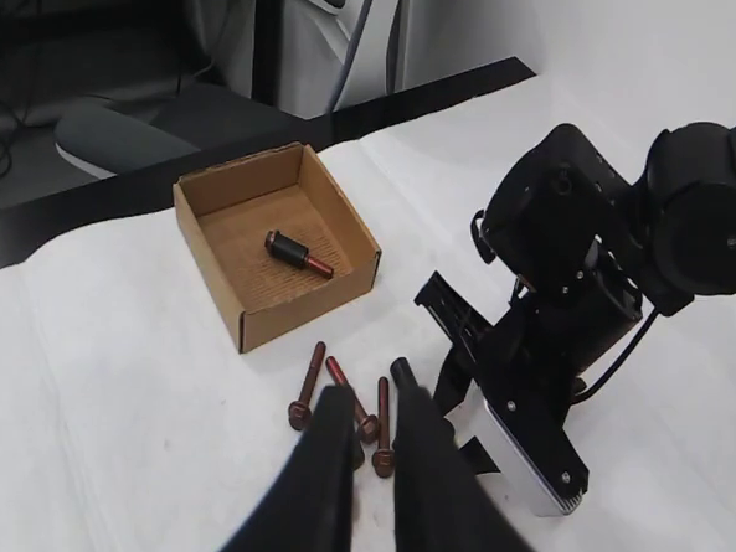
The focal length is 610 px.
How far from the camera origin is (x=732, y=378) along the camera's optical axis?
1.720ft

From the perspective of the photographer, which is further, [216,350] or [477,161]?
[477,161]

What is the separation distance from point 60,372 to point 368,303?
238 millimetres

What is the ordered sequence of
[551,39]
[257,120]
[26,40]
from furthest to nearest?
[26,40] → [257,120] → [551,39]

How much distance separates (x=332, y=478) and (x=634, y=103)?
26.34 inches

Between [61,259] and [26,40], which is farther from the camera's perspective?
[26,40]

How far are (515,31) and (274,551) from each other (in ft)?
2.556

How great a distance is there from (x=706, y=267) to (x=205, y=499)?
315mm

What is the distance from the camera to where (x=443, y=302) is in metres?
0.412

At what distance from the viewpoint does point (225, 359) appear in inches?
18.43

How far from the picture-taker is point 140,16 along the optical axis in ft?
6.233

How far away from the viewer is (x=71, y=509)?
1.235 ft

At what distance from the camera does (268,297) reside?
50.1cm

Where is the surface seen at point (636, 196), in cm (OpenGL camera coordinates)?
(13.9, 4.1, -31.9)

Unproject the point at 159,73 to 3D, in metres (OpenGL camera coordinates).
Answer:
(-0.612, 0.594, -1.790)

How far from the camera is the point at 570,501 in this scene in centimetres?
32.1

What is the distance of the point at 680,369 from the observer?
52.4 cm

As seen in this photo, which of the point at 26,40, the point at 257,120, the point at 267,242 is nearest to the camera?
the point at 267,242

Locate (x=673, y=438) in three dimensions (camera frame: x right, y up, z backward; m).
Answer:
(0.232, -0.123, -0.474)

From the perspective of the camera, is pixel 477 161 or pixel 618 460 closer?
pixel 618 460

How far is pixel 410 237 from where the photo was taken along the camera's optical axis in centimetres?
59.4

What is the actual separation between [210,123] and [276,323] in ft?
2.335

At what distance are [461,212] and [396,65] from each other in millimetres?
271
